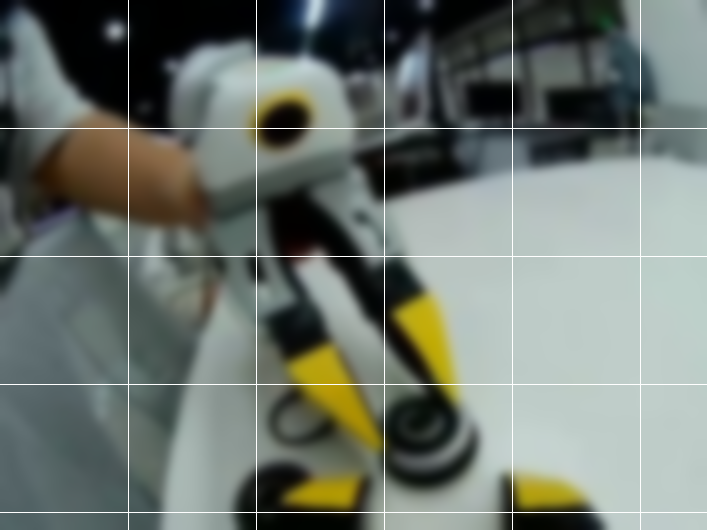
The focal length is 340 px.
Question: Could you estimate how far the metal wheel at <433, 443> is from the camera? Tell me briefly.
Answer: The camera is 0.115 m from the metal wheel at <433, 443>.

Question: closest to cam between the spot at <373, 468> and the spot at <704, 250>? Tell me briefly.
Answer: The spot at <373, 468>, by the look of it.

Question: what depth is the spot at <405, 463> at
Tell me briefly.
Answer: I'd say 0.113 m.

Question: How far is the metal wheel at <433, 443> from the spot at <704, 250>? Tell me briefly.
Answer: I get 0.332 m.

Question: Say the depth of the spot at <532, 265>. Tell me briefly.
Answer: About 0.258 m from the camera.

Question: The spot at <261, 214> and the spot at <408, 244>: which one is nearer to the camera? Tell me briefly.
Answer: I'd say the spot at <261, 214>.

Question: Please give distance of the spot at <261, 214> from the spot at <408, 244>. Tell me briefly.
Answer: I get 0.242 m.

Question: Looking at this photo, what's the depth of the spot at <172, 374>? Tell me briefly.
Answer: 0.267 m or so.

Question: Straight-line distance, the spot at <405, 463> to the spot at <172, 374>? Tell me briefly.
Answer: Approximately 0.244 m.

